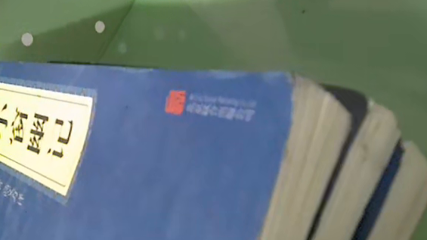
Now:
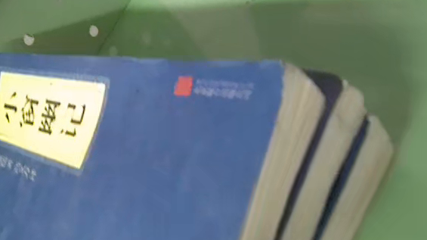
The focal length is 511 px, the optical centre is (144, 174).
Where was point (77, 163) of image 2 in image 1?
[63, 188]
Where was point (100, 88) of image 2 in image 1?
[87, 102]
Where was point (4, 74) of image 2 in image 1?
out of view
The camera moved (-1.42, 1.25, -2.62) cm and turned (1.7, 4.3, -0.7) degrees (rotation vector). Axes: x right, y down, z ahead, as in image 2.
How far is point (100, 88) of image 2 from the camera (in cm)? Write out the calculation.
Same point in image 1: (87, 102)
Lens distortion: small, but non-square pixels can throw off triangulation
Estimated depth ≈ 18.1 cm
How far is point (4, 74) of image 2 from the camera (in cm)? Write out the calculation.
Same point in image 1: out of view, so can't triangulate
Estimated depth ≈ 24.0 cm
